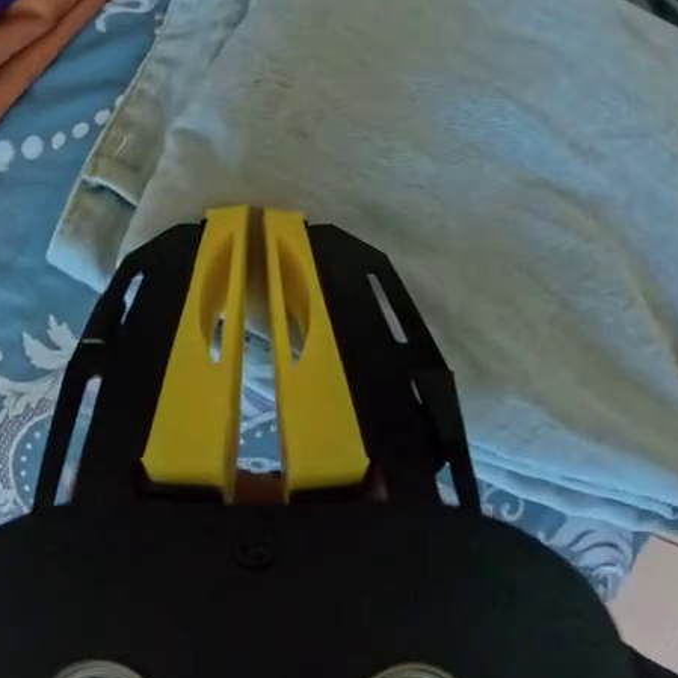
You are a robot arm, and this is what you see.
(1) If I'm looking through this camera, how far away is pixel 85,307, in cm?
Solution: 25.4 cm
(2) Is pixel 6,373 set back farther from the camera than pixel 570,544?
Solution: No
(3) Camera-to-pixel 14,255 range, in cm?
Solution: 24.4 cm
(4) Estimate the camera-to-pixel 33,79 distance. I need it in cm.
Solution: 23.5 cm
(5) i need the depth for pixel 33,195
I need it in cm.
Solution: 24.6 cm
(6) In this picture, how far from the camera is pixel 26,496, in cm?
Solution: 24.8 cm
